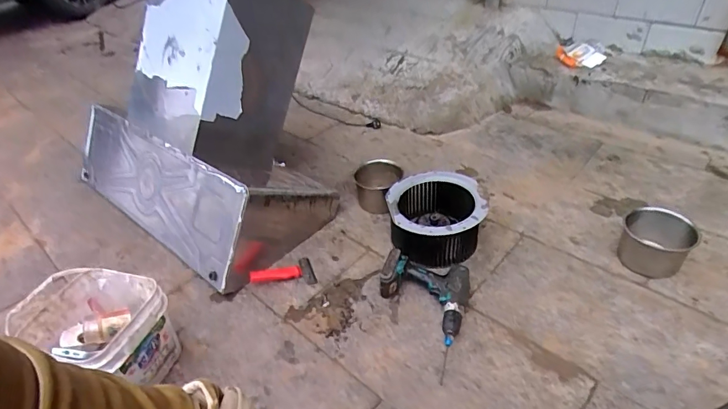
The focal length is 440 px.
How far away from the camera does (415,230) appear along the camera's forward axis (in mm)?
1049

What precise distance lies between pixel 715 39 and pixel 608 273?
4.486 ft

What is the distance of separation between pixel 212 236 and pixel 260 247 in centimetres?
16.1

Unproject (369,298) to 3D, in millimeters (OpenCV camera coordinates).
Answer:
(12, 222, 1031)

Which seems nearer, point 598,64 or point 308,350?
point 308,350

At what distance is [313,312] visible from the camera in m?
1.019

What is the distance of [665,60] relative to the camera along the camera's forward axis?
1.868m

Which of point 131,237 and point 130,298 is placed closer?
point 130,298

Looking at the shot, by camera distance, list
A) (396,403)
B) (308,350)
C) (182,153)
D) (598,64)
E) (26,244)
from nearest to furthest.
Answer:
1. (396,403)
2. (308,350)
3. (182,153)
4. (26,244)
5. (598,64)

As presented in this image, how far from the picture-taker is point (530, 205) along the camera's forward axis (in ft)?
4.369

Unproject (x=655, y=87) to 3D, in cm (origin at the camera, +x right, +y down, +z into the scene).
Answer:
(110.7, -44.5, 166.5)

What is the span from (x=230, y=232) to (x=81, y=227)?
669mm

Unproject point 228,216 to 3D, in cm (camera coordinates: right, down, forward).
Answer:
(-32.9, 3.0, 106.6)

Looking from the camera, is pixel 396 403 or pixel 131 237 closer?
pixel 396 403

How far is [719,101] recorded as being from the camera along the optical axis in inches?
59.14

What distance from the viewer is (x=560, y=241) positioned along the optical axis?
1181 mm

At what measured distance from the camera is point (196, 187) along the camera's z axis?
3.830 ft

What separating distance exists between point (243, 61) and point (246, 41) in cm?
7.2

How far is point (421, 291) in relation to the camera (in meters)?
1.042

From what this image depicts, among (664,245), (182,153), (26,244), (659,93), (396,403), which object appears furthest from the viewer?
(659,93)

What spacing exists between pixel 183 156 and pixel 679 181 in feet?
4.872

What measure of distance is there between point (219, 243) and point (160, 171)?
0.351m

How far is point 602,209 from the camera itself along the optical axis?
1.287 metres
